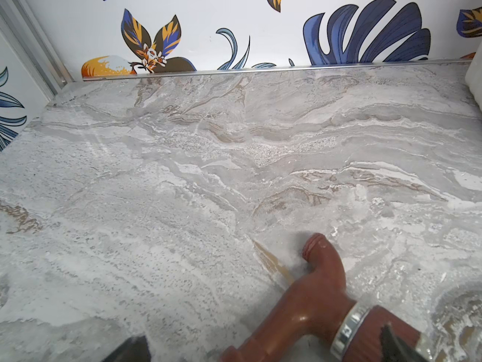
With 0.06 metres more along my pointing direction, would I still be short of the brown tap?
no
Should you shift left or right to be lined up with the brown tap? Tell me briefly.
Should be right.
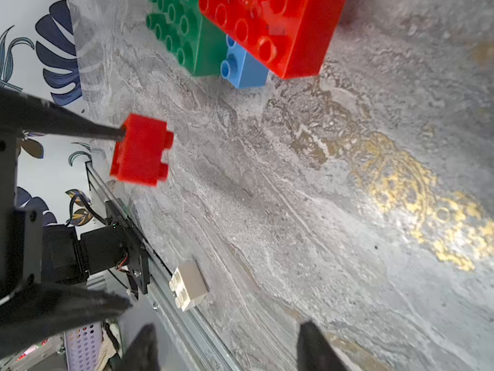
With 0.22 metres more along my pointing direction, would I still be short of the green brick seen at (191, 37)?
no
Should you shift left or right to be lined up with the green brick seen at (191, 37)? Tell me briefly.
Should be left.
